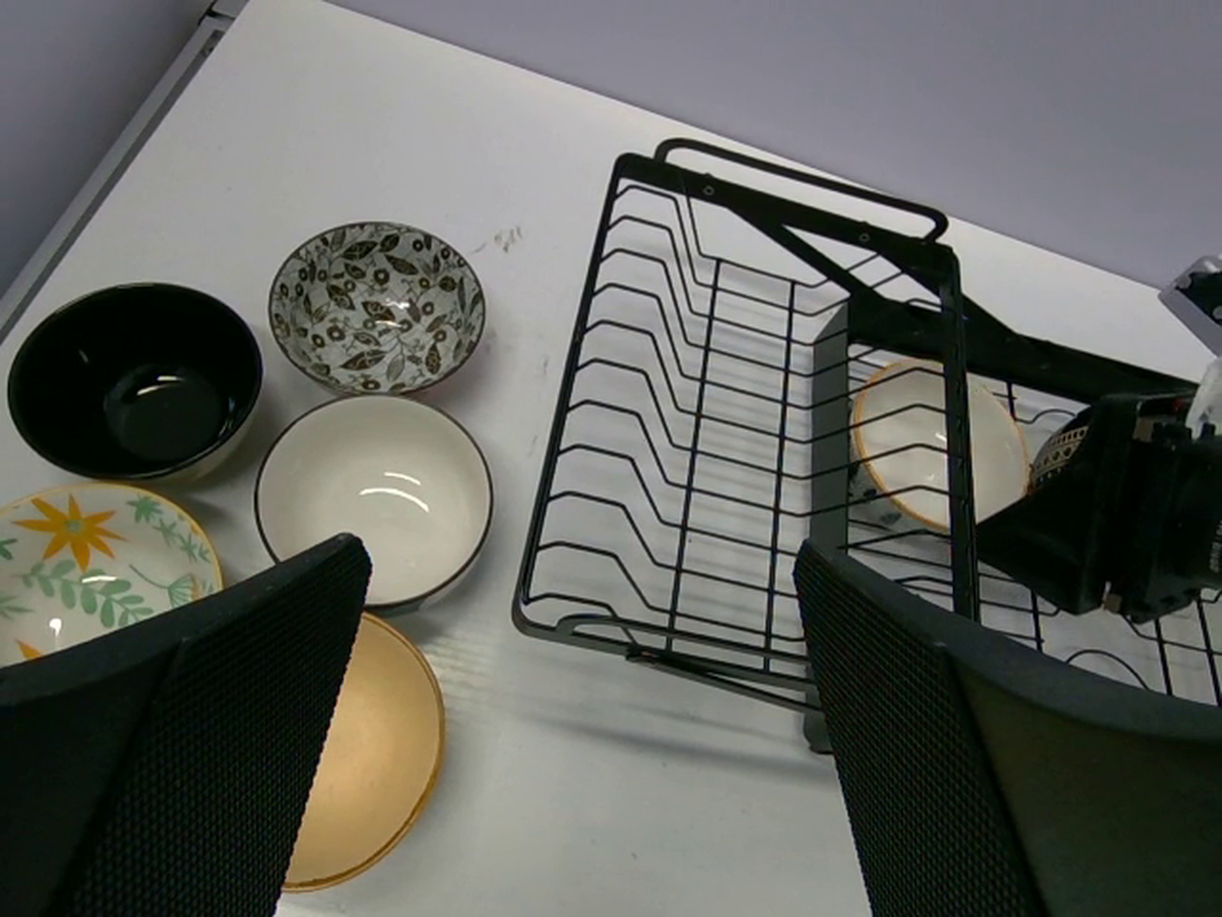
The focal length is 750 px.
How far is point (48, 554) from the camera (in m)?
0.358
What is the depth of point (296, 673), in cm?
11.7
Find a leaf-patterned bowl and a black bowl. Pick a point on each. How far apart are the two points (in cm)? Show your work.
Leaf-patterned bowl: pixel (375, 306), depth ≈ 47.4 cm
Black bowl: pixel (134, 386), depth ≈ 41.1 cm
Offset across the image ≈ 12.8 cm
Depth offset = 47.4 − 41.1 = 6.3 cm
Distance = √(offset across the image² + depth offset²) = √(12.8² + 6.3²) = 14.3 cm
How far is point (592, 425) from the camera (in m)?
0.485
